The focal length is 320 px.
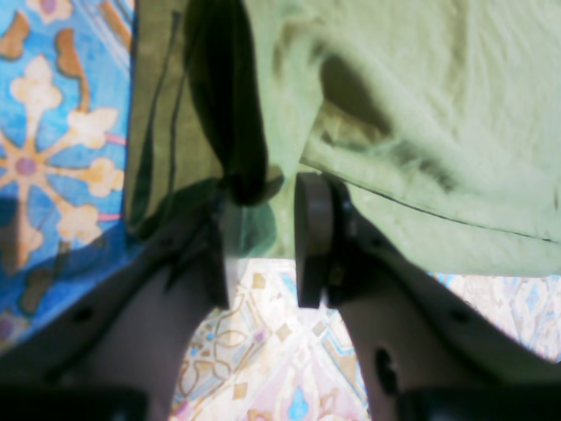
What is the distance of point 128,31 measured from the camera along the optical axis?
0.113 metres

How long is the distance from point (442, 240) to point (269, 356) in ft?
0.452

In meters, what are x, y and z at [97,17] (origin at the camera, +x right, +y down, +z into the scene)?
(-0.062, -0.065, 0.107)

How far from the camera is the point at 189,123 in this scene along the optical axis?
0.126m

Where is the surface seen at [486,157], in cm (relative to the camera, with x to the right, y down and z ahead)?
(15.0, -3.8, 23.1)

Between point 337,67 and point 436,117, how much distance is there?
94 millimetres

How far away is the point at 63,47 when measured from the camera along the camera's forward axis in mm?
103

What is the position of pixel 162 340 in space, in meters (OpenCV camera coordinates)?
(-0.029, 0.032, 0.077)

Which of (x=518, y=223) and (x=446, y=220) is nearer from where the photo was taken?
(x=446, y=220)

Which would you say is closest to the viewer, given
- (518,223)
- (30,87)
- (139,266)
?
(139,266)

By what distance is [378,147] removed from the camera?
0.528ft

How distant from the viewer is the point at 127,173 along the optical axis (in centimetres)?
11.5

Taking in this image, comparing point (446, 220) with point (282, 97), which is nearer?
point (282, 97)

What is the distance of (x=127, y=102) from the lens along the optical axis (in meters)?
0.114

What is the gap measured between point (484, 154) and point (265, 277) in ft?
0.621

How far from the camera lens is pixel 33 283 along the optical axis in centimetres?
10.1

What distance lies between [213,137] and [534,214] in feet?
0.968

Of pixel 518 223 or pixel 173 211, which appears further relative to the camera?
pixel 518 223

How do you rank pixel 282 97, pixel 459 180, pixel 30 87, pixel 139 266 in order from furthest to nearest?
pixel 459 180 → pixel 282 97 → pixel 30 87 → pixel 139 266

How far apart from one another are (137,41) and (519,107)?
0.292 m

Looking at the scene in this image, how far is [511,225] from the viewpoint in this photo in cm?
25.8

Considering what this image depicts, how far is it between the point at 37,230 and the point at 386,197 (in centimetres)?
16.0

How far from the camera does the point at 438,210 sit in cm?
20.5
